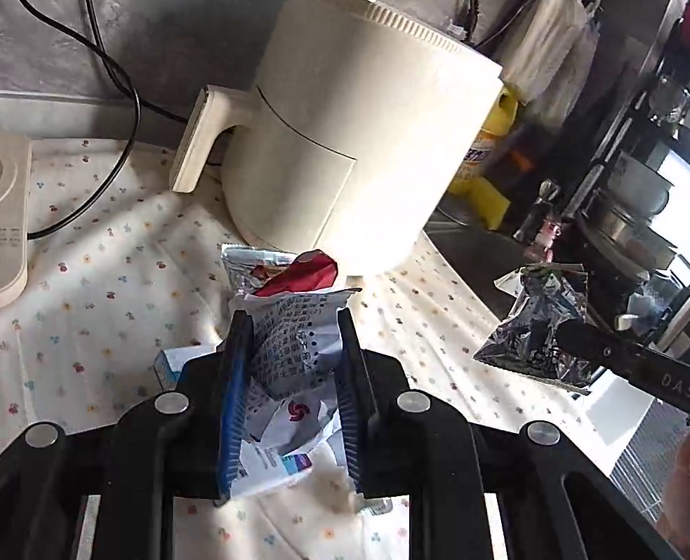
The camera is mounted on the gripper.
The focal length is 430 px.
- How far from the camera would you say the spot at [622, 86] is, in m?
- ~0.657 meters
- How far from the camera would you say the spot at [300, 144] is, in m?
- ~0.337 meters
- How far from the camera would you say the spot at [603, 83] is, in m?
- ~0.682 meters
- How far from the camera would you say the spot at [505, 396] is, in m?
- ~0.413 meters
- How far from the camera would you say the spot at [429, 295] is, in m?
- ~0.486 meters
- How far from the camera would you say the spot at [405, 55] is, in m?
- ~0.289 meters
